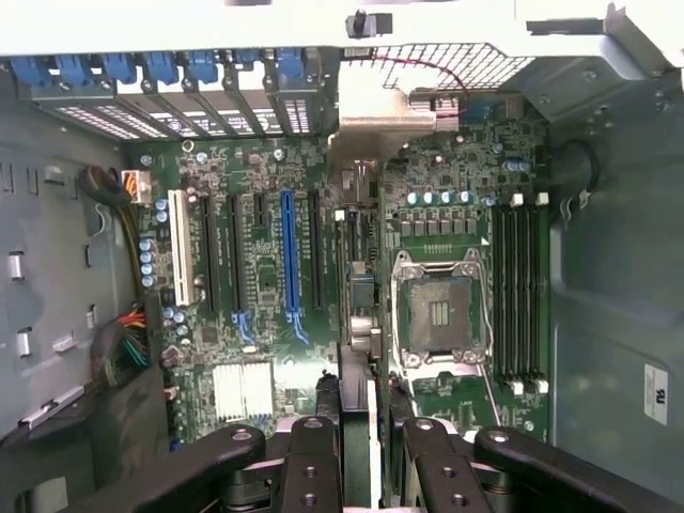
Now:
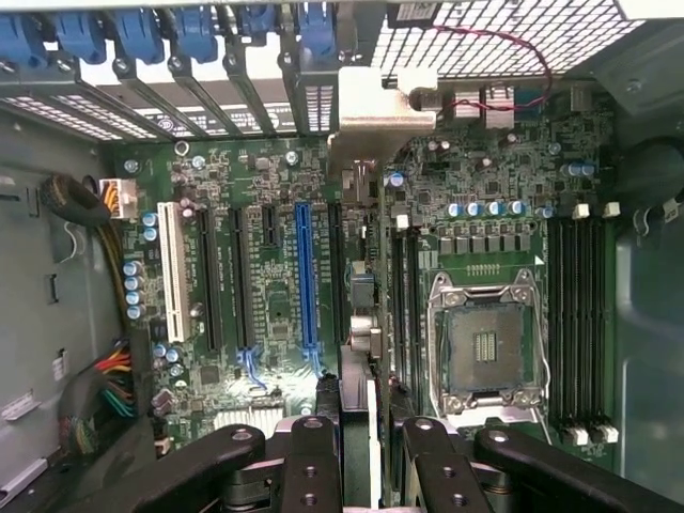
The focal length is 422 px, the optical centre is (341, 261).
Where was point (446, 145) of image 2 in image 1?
[405, 145]
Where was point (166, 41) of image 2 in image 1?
[180, 67]
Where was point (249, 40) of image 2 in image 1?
[241, 66]
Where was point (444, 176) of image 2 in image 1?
[404, 170]
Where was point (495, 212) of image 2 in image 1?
[446, 200]
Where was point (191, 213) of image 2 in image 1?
[196, 199]
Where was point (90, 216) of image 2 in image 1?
[115, 200]
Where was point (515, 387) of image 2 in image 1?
[465, 347]
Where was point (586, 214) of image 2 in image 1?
[520, 202]
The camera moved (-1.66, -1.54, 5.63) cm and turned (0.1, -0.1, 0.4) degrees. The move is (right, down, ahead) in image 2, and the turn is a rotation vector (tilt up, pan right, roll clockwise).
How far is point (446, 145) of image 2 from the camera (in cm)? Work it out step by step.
Match in image 1: (405, 145)
Lens distortion: small
Without the rotation = (405, 145) rotated by (-0.1, 0.1, -0.4) degrees = (405, 145)
Parallax in x = 405 − 446 = -41 px
Pixels from centre = 405 − 341 = 64 px
Depth = (focal length × move right − pixels from centre × move ahead) / parallax = (422 × (-1.66) − 64 × 5.63) / (-41) = (-700.52 − 360.32) / (-41) = -1060.84 / (-41) = 25.9 cm
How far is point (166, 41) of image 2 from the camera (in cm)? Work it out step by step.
Match in image 1: (180, 67)
Lens distortion: small
Without the rotation = (180, 67) rotated by (-0.1, 0.1, -0.4) degrees = (180, 69)
Parallax in y = 69 − 41 = 28 px
Pixels from centre = 69 − 261 = -192 px
Depth = (focal length × move down − pixels from centre × move ahead) / parallax = (422 × (-1.54) − (-192) × 5.63) / 28 = (-649.88 − (-1080.96)) / 28 = 431.08 / 28 = 15.4 cm
